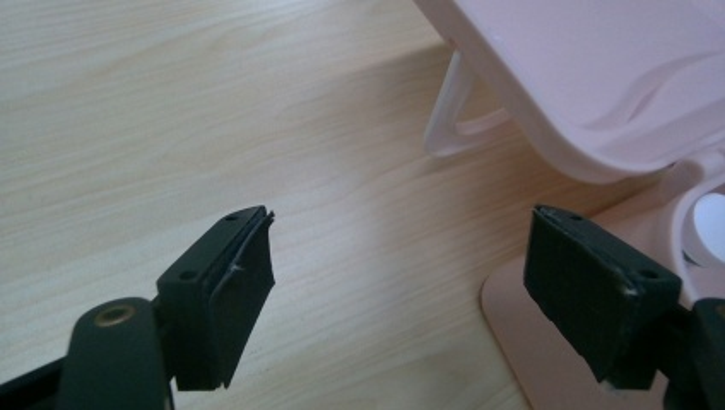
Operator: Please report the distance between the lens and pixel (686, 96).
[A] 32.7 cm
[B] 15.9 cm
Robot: [B] 15.9 cm
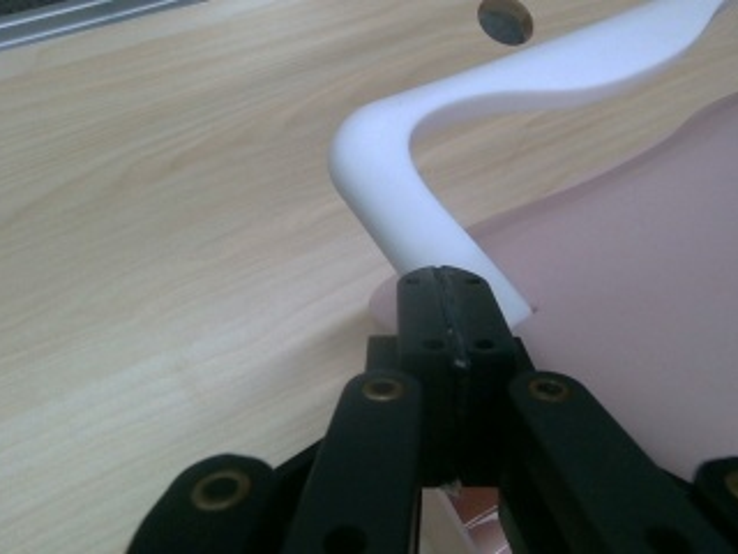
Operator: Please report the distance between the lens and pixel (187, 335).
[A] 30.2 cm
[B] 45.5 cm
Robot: [A] 30.2 cm
